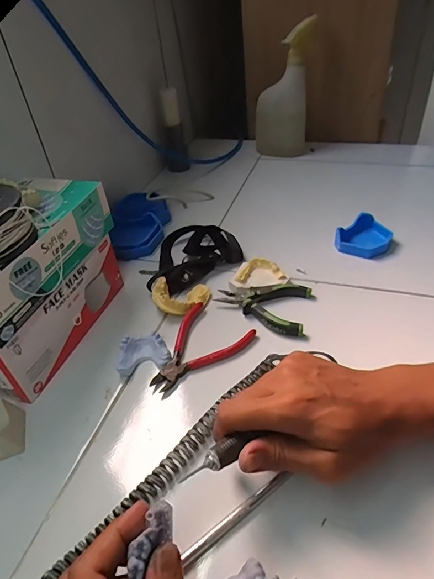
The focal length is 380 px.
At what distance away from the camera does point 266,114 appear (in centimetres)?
75.1

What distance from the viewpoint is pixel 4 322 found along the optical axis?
33.5 centimetres

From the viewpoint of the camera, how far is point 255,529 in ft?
0.94

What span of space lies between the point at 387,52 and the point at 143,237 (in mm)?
530

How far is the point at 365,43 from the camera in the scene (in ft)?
2.17

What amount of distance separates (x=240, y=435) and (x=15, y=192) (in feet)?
0.94

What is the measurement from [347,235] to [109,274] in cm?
33.6

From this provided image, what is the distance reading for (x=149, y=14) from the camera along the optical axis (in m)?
0.68

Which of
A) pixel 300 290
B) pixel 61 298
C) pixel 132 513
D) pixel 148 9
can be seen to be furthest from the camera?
pixel 148 9

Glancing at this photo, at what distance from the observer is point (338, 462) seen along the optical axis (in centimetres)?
26.8

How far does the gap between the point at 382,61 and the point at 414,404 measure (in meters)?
0.63

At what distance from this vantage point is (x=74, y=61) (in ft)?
1.69

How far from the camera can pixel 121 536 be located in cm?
22.5

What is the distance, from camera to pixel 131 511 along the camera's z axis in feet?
0.78

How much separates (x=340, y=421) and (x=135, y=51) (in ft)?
2.43

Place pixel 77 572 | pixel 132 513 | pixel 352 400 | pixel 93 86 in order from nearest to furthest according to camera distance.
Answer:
pixel 77 572 < pixel 132 513 < pixel 352 400 < pixel 93 86

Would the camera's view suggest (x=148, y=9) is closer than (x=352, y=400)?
No

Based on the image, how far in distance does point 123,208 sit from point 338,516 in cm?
50.6

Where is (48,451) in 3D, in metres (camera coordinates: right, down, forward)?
(-0.205, 0.197, 0.467)

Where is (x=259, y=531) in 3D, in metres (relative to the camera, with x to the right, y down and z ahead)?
(0.032, 0.180, 0.287)

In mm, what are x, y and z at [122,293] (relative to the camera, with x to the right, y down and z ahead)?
(-130, 6, 529)

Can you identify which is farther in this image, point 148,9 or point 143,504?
point 148,9

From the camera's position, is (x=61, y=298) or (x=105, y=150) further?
(x=105, y=150)
